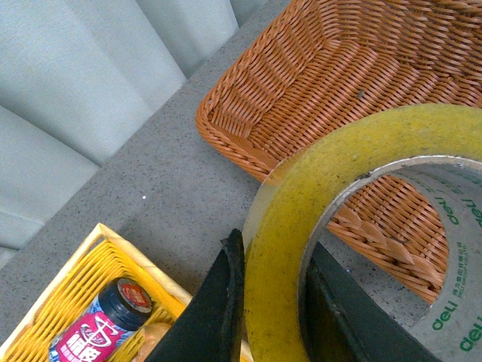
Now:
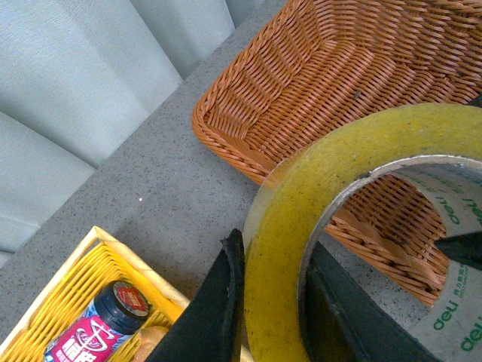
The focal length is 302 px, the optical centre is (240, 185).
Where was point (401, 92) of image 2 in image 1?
[405, 91]
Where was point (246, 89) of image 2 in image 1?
[250, 88]
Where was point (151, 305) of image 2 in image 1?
[154, 302]
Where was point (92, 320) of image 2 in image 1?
[96, 316]
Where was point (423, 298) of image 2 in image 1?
[426, 296]
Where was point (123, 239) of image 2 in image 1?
[127, 236]
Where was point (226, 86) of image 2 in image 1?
[230, 85]
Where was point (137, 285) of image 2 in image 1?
[141, 282]
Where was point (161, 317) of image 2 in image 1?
[164, 314]
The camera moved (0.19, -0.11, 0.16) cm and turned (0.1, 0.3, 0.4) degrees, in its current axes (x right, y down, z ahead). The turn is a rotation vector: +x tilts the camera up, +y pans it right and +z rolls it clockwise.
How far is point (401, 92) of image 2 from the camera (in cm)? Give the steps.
Match in image 1: (405, 91)
Lens distortion: small
With the camera's turn undone = (405, 91) rotated by (-0.1, -0.3, -0.4) degrees = (402, 91)
Disparity in x = 402 - 401 = 1 px, too small to triangulate
Estimated depth ~ 30.3 cm
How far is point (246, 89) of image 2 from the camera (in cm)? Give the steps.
Match in image 1: (250, 88)
Lens distortion: small
With the camera's turn undone = (250, 88) rotated by (-0.1, -0.3, -0.4) degrees = (248, 89)
Disparity in x = 248 - 246 = 2 px, too small to triangulate
Estimated depth ~ 31.9 cm
